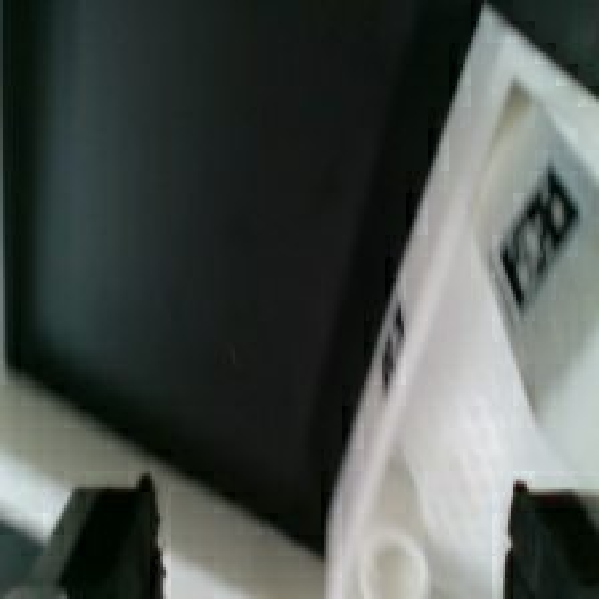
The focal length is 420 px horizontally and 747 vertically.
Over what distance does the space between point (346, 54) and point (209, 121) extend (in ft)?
0.203

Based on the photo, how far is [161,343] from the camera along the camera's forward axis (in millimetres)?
220

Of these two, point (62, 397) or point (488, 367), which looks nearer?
point (488, 367)

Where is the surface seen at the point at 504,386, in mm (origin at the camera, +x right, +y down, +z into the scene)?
(96, 25, 203)

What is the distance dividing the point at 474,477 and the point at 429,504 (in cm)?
2.5

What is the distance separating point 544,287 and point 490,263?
1.05 inches

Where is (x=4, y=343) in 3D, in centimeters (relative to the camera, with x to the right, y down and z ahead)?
(-16.2, 1.5, 22.9)

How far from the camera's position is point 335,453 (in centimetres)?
22.8

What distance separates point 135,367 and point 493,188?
180 mm

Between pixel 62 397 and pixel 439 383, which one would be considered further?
pixel 62 397

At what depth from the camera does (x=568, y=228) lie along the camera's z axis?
11.1cm

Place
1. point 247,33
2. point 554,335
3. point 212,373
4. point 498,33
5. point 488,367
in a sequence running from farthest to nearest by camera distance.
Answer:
1. point 212,373
2. point 488,367
3. point 247,33
4. point 498,33
5. point 554,335

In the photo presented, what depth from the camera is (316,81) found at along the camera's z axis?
0.179 m

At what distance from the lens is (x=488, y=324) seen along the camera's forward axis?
0.195 meters

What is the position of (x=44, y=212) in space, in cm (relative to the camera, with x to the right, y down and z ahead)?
(-12.7, -2.3, 20.8)

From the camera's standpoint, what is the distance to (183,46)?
18.1 centimetres

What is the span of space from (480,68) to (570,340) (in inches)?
3.05

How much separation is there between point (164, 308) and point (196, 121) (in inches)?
2.32

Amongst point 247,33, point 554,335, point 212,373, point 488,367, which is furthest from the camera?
point 212,373

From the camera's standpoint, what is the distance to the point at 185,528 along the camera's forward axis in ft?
0.740

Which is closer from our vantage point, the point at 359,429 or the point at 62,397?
the point at 359,429

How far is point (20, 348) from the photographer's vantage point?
0.230 meters

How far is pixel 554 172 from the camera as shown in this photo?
12.3 cm
